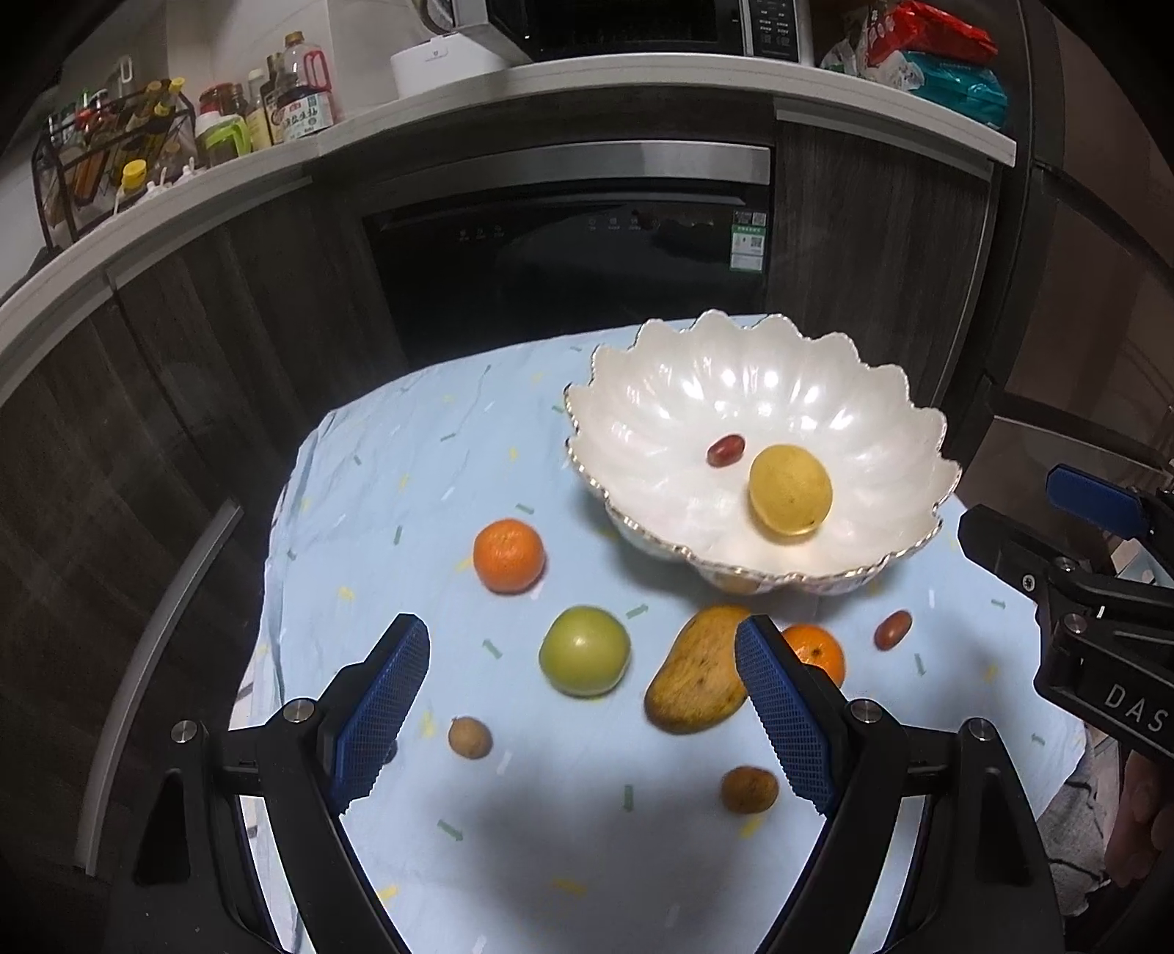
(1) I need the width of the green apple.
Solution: about 4.3 cm
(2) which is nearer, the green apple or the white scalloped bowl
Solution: the green apple
